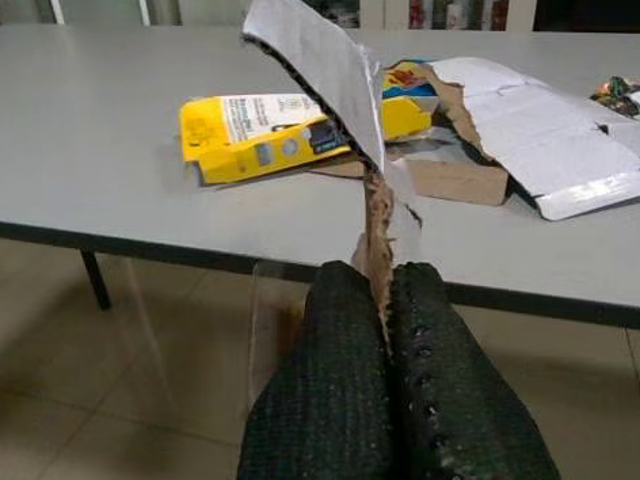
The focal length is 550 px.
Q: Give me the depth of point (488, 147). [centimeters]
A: Somewhere near 42.0 centimeters.
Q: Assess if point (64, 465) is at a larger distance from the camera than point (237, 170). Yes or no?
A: yes
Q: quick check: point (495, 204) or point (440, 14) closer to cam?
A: Point (495, 204) is the nearer one.
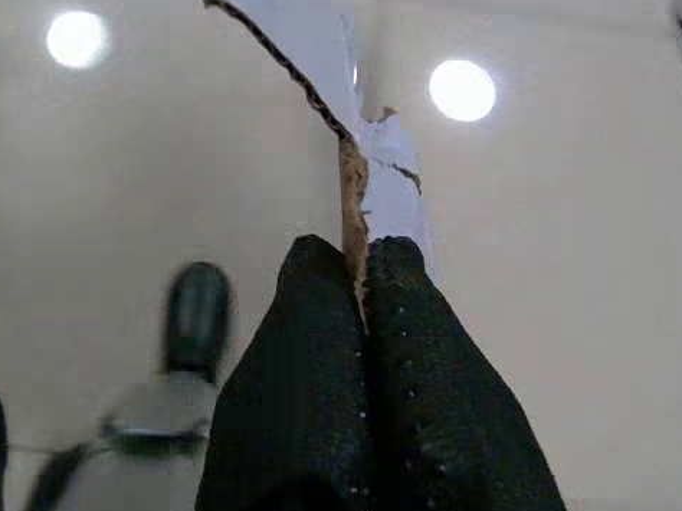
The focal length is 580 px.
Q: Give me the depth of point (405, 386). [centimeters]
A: Somewhere near 6.4 centimeters.
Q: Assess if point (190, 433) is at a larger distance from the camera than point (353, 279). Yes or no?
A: yes
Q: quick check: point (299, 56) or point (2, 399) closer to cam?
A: Point (299, 56) is the nearer one.
